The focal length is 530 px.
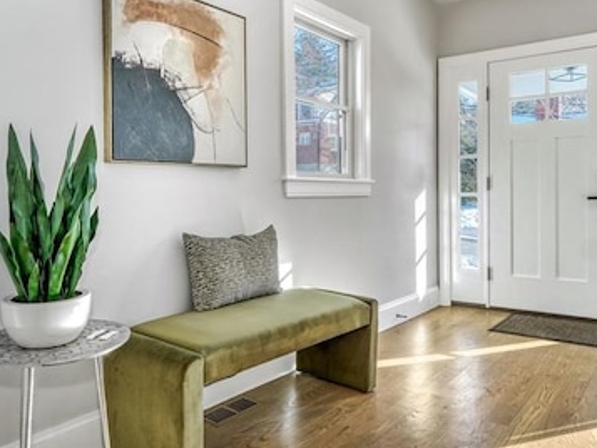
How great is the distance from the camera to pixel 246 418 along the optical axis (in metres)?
2.31

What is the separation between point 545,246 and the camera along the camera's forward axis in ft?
12.0

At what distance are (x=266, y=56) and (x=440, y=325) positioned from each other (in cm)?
213

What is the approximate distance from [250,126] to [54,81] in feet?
3.00

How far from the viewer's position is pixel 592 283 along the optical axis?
3.47m

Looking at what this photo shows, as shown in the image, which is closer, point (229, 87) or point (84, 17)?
point (84, 17)

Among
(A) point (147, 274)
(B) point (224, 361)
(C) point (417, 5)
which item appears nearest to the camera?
(B) point (224, 361)

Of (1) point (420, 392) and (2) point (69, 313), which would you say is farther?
(1) point (420, 392)

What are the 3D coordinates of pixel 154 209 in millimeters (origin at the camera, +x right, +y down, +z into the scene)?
(-556, -65, 2205)

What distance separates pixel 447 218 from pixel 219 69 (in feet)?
7.79

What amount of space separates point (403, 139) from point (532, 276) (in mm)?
1364

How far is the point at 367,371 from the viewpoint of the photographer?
8.19ft

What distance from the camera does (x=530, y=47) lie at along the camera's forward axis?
358 cm

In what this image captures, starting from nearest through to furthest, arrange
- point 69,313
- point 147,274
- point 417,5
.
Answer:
point 69,313 → point 147,274 → point 417,5

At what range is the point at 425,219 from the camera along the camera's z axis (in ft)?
13.1

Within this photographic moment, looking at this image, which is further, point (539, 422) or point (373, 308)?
point (373, 308)

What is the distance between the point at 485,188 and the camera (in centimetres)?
389

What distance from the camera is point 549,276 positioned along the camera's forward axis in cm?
366

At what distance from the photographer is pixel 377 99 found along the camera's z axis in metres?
3.43

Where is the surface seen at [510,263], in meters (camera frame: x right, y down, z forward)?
(1.58, 0.29, 3.83)

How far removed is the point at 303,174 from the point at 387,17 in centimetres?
140

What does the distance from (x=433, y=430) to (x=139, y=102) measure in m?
1.70

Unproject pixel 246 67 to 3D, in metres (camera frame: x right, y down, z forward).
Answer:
(-0.24, -0.75, 2.54)
